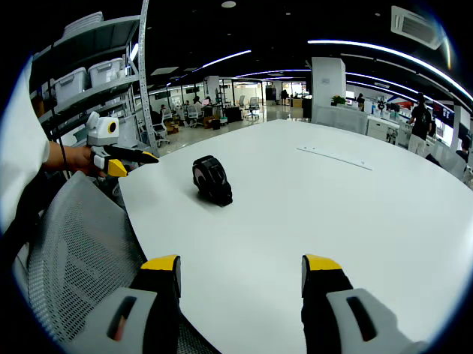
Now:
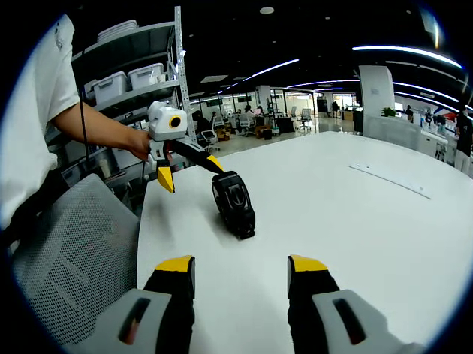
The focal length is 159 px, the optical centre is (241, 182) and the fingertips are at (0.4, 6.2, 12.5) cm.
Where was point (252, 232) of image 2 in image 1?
[230, 200]
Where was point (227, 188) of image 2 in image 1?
[210, 167]
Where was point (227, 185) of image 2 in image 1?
[209, 165]
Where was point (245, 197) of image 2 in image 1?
[223, 174]
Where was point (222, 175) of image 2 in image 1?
[202, 159]
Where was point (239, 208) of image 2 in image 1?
[220, 182]
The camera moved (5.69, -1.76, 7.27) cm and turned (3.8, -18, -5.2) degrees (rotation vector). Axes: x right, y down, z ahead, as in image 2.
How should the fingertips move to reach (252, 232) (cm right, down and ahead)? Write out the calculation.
In image 1: (230, 200)
Lens distortion: small
With the camera's turn undone = (230, 200) rotated by (-3.8, 18, 5.2) degrees = (279, 213)
Parallax in x = 279 − 252 = 27 px
Pixels from centre = 279 − 241 = 38 px
Depth = (focal length × move right − pixels from centre × move ahead) / parallax = (159 × 5.69 − 38 × 7.27) / 27 = (904.71 − 276.26) / 27 = 628.45 / 27 = 23.3 cm
Right of the camera ≈ 1.5 cm
Down from the camera ≈ 7.6 cm
Offset = (right, down, depth) − fingertips = (1.5, 7.6, 23.3) − (0.4, 6.2, 12.5) = (1.1, 1.4, 10.8) cm
Would closing now pinch that exact spot? no
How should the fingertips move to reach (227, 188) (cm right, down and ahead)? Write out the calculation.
In image 1: (210, 167)
Lens distortion: small
With the camera's turn undone = (210, 167) rotated by (-3.8, 18, 5.2) degrees = (261, 177)
Parallax in x = 261 − 227 = 34 px
Pixels from centre = 261 − 241 = 20 px
Depth = (focal length × move right − pixels from centre × move ahead) / parallax = (159 × 5.69 − 20 × 7.27) / 34 = (904.71 − 145.4) / 34 = 759.31 / 34 = 22.3 cm
Right of the camera = (x − centre x) × depth / focal length = (227 − 241) × 22.3 / 159 = -2.0 cm
Down from the camera = (y − centre y) × depth / focal length = (188 − 182) × 22.3 / 159 = 0.8 cm
Offset = (right, down, depth) − fingertips = (-2.0, 0.8, 22.3) − (0.4, 6.2, 12.5) = (-2.4, -5.4, 9.8) cm
Would closing now pinch that exact spot? no
